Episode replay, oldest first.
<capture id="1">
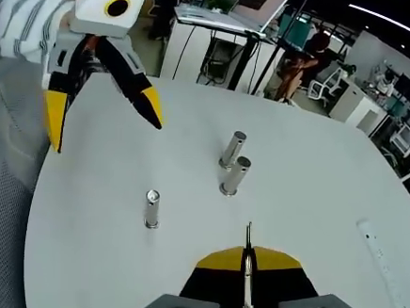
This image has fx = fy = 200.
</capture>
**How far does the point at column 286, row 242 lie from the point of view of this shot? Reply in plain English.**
Approximately 25.1cm.

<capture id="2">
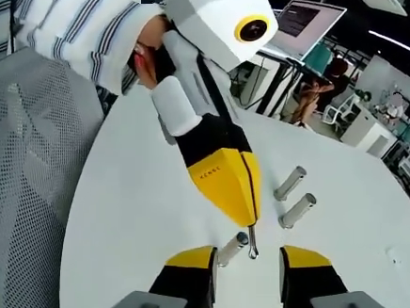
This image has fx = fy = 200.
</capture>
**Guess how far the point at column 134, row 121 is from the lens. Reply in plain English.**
Close to 33.8cm.

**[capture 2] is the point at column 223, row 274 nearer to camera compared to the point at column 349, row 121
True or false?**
True

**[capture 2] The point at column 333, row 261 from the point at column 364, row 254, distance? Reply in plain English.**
roughly 10.4cm

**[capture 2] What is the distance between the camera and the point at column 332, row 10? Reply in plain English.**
Somewhere near 39.7cm.

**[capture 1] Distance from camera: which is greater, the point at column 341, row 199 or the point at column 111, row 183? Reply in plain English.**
the point at column 341, row 199

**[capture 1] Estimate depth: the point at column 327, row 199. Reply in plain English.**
34.1cm.

